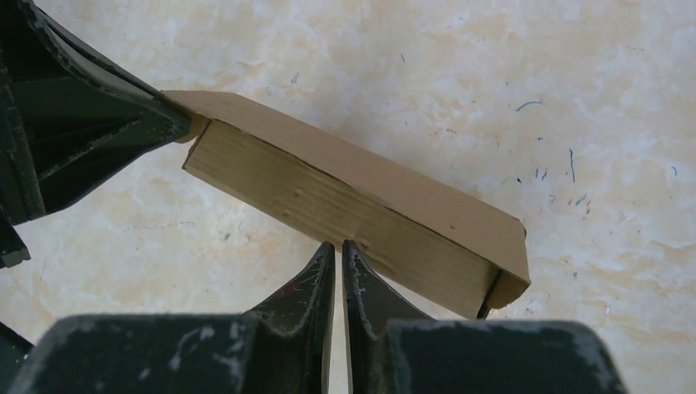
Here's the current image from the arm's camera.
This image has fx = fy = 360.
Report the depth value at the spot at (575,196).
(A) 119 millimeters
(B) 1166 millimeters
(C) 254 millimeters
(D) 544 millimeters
C
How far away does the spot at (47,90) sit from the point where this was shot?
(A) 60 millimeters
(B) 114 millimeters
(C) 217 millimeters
B
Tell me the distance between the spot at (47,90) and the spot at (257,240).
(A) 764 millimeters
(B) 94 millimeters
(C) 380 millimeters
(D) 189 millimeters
D
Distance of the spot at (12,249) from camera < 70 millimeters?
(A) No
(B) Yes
A
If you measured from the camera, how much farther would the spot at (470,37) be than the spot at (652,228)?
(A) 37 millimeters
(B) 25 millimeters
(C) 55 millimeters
A
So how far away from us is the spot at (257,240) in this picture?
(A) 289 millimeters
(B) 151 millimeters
A
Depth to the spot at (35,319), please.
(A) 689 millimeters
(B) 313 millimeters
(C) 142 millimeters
B
